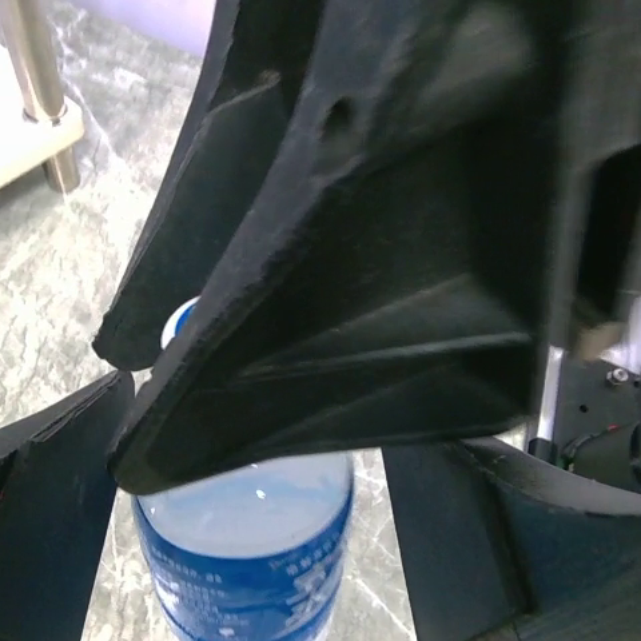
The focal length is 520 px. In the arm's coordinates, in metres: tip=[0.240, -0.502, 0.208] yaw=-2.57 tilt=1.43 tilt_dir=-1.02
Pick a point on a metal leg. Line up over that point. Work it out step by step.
Metal leg: pixel (62, 176)
Going straight down, the gripper lands at: (212, 516)
Offset right in the picture ≈ -0.130 m
Offset up in the picture ≈ 0.226 m
Picture right, in the arm's axes = (cos(yaw), sin(yaw)) = (cos(-2.57), sin(-2.57)) = (-0.841, -0.541)
Picture up, in the arm's axes = (-sin(yaw), cos(yaw)) = (0.541, -0.841)
Move = offset right × picture right + offset up × picture up = -0.130 × (-0.841, -0.541) + 0.226 × (0.541, -0.841) = (0.232, -0.120) m
Goal = tip + move = (0.240, -0.502) + (0.232, -0.120) = (0.472, -0.622) m
Distance to move = √(0.232² + (-0.120)²) = 0.261 m
Lined up before the move (within 0.02 m)? 0.261 ≥ 0.02, so no
